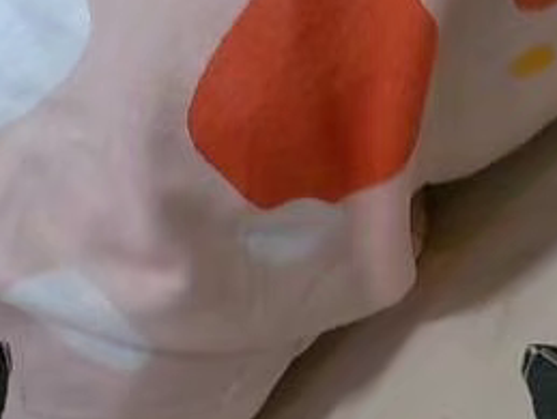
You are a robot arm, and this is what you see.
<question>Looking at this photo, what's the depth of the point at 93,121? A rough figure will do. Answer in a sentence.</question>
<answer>The point at 93,121 sits about 16 cm away.</answer>
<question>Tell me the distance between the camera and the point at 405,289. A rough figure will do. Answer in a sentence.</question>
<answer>The camera is 19 cm from the point at 405,289.</answer>
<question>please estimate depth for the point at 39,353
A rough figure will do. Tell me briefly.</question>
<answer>Roughly 19 cm from the viewpoint.</answer>
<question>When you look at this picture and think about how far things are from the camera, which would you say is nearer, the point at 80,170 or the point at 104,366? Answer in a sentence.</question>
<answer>It's the point at 80,170.</answer>
